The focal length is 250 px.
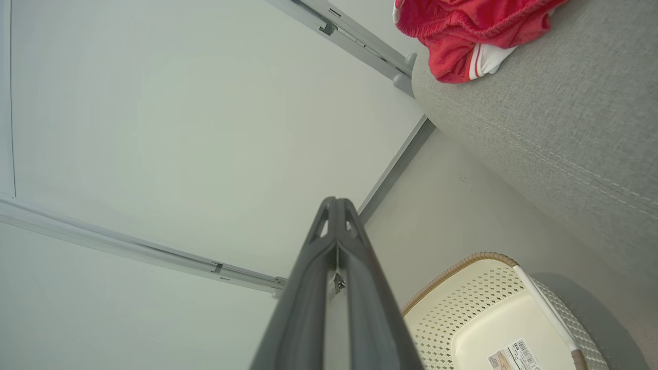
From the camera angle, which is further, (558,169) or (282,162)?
(282,162)

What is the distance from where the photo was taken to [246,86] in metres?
0.761

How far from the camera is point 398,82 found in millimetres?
785

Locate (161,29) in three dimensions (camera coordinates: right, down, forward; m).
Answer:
(-0.455, -0.426, 0.666)

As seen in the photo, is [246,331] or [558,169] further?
[246,331]

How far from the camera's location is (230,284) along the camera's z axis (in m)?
0.976

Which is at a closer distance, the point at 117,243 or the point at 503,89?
the point at 503,89

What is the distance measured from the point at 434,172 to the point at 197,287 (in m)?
0.919

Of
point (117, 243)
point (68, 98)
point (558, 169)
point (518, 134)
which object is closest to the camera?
point (558, 169)

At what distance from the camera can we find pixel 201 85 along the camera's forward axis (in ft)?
2.446

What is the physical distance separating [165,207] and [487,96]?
104.0 cm

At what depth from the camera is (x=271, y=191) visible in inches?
37.08

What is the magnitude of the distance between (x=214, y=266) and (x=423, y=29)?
1.098m

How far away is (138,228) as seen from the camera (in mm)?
960

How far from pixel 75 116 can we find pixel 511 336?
1.254 meters

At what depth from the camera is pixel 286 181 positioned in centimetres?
92.9

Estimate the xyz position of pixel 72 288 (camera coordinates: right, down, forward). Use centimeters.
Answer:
(-77.9, 31.7, 72.6)

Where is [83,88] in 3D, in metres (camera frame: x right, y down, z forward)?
(-0.723, -0.286, 0.709)

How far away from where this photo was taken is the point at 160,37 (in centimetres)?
67.5

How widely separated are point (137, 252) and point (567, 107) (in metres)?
1.202

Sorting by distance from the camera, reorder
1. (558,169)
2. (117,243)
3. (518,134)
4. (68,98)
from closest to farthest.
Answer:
(558,169) → (518,134) → (68,98) → (117,243)

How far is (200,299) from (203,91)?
700 millimetres

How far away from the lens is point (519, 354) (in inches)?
16.64
